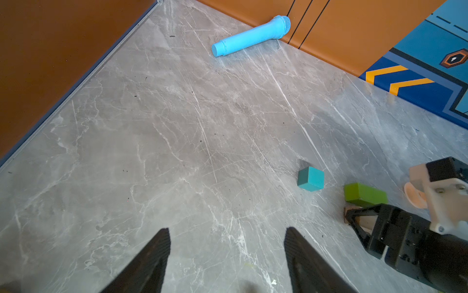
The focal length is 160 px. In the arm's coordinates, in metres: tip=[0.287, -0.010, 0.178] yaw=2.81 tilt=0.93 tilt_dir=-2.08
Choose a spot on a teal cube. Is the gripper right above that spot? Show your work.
Teal cube: at (311, 177)
Going straight down, the gripper lands at: (200, 231)
Gap right in the image ≈ 0.180 m
Gap up in the image ≈ 0.075 m
Image right, in the arm's axes = (cos(yaw), sin(yaw)) = (cos(2.81), sin(2.81)) = (-0.946, 0.326)
Image up, in the arm's axes = (-sin(yaw), cos(yaw)) = (-0.326, -0.946)
Move = gap right × image right + gap up × image up = 0.180 × (-0.946, 0.326) + 0.075 × (-0.326, -0.946) = (-0.195, -0.012) m
New position = tip + move = (0.287, -0.010) + (-0.195, -0.012) = (0.092, -0.022) m
Distance to move = √((-0.195)² + (-0.012)²) = 0.195 m
Lined up (within 0.02 m)? 0.195 ≥ 0.02, so no
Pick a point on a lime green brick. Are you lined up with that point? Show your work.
Lime green brick: at (363, 195)
Going straight down, the gripper lands at: (200, 231)
Gap right in the image ≈ 0.278 m
Gap up in the image ≈ 0.048 m
Image right, in the arm's axes = (cos(yaw), sin(yaw)) = (cos(2.81), sin(2.81)) = (-0.946, 0.326)
Image up, in the arm's axes = (-sin(yaw), cos(yaw)) = (-0.326, -0.946)
Move = gap right × image right + gap up × image up = 0.278 × (-0.946, 0.326) + 0.048 × (-0.326, -0.946) = (-0.279, 0.045) m
New position = tip + move = (0.287, -0.010) + (-0.279, 0.045) = (0.008, 0.035) m
Distance to move = √((-0.279)² + 0.045²) = 0.283 m
Lined up (within 0.02 m)? 0.283 ≥ 0.02, so no
